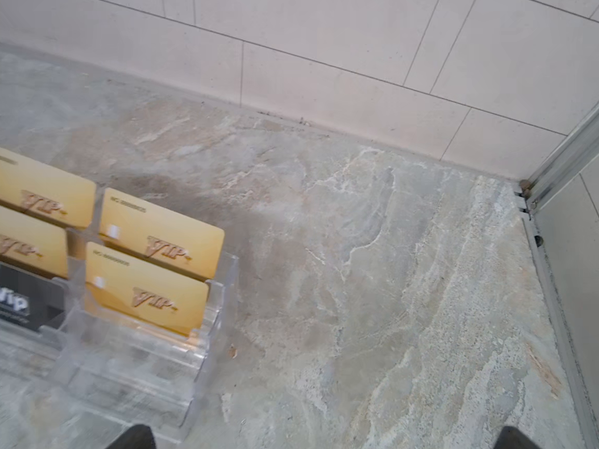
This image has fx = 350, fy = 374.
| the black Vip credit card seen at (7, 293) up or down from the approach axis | down |
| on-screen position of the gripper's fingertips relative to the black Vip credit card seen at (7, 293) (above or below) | below |
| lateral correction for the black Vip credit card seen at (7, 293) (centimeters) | left: 22.2 |
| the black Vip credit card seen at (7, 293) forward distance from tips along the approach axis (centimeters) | 14.1 |
